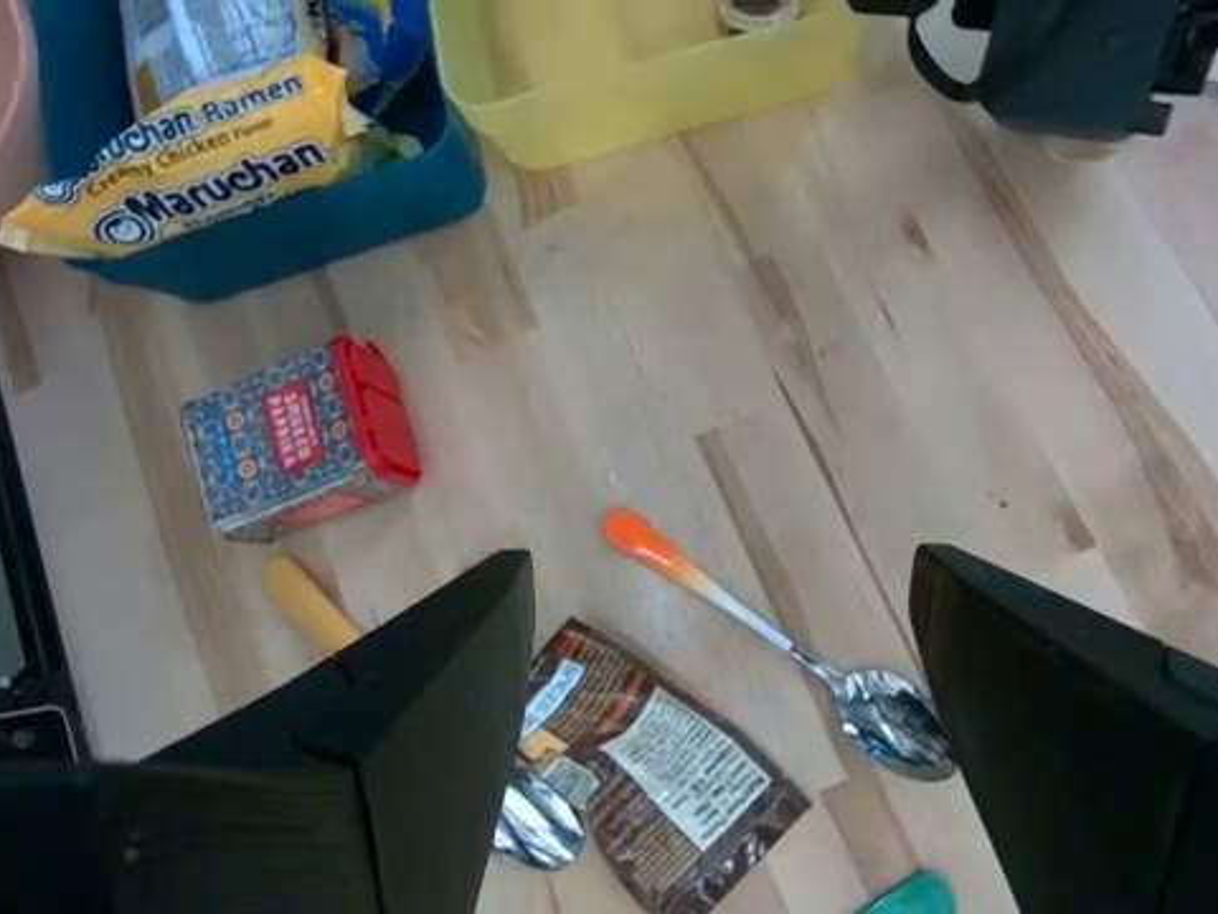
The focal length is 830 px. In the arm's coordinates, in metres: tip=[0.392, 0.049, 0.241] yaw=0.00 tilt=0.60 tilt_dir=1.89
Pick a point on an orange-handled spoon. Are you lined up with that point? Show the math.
Orange-handled spoon: pixel (770, 643)
Going straight down, the gripper lands at: (810, 612)
Offset right in the image ≈ -0.017 m
Offset up in the image ≈ -0.013 m
Image right, in the arm's axes = (cos(yaw), sin(yaw)) = (cos(0.00), sin(0.00)) = (1.000, 0.000)
Image up, in the arm's axes = (-sin(yaw), cos(yaw)) = (0.000, 1.000)
Move = offset right × image right + offset up × image up = -0.017 × (1.000, 0.000) + (-0.013) × (0.000, 1.000) = (-0.017, -0.013) m
Target = tip + move = (0.392, 0.049) + (-0.017, -0.013) = (0.375, 0.036) m
Length of the move = √((-0.017)² + (-0.013)²) = 0.021 m
Lined up (within 0.02 m)? 0.021 ≥ 0.02, so no
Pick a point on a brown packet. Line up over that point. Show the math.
Brown packet: pixel (663, 765)
Going straight down, the gripper lands at: (810, 612)
Offset right in the image ≈ -0.061 m
Offset up in the image ≈ -0.062 m
Image right, in the arm's axes = (cos(yaw), sin(yaw)) = (cos(0.00), sin(0.00)) = (1.000, 0.000)
Image up, in the arm's axes = (-sin(yaw), cos(yaw)) = (0.000, 1.000)
Move = offset right × image right + offset up × image up = -0.061 × (1.000, 0.000) + (-0.062) × (0.000, 1.000) = (-0.061, -0.062) m
Target = tip + move = (0.392, 0.049) + (-0.061, -0.062) = (0.331, -0.013) m
Length of the move = √((-0.061)² + (-0.062)²) = 0.087 m
Lined up before the move (within 0.02 m)? 0.087 ≥ 0.02, so no
